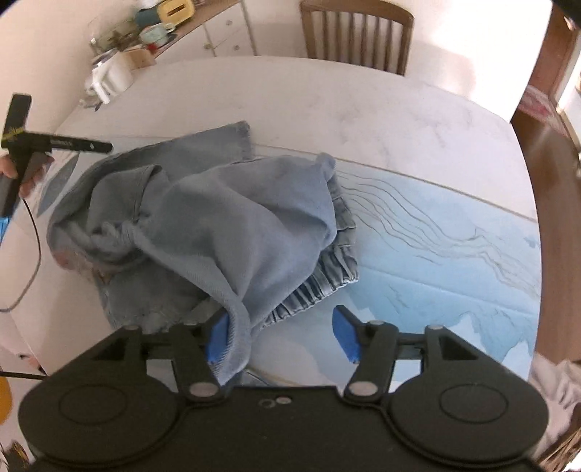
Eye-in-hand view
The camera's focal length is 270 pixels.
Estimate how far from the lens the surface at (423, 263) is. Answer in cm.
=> 24.5 cm
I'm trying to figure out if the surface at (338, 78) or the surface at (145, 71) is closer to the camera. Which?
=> the surface at (338, 78)
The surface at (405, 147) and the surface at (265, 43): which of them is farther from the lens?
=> the surface at (265, 43)
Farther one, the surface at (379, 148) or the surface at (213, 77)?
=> the surface at (213, 77)
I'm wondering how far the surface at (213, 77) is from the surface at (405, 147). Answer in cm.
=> 39.8 cm
